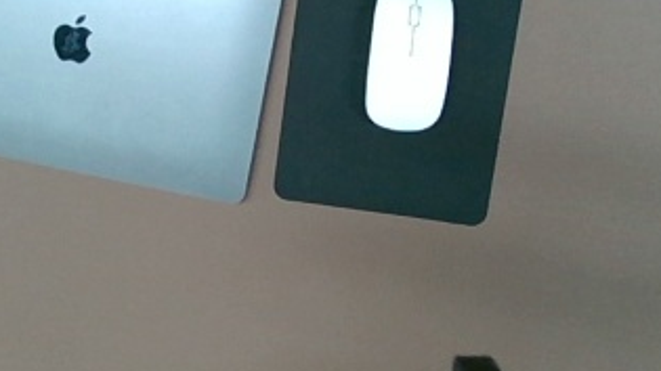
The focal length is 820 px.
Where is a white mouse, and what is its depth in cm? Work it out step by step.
Location: (412, 17)
Edge pixels: (369, 50), (450, 60)
Apparent span = sqrt((450 - 369)**2 + (60 - 50)**2) = 82 px
Actual span ~ 6.0 cm
Distance = focal length * actual span / apparent span = 820 * 6.0 / 82 = 60.0 cm
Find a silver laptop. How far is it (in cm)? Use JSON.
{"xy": [68, 30], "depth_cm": 62.0}
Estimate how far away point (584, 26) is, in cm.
59.8
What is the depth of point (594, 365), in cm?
63.2
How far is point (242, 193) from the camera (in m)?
0.63
